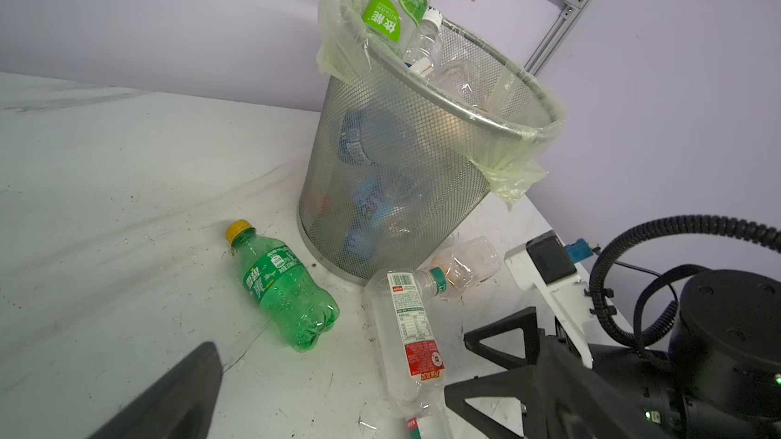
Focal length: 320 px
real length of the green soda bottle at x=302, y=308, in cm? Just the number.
16.0
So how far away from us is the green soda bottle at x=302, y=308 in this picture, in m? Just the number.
0.326
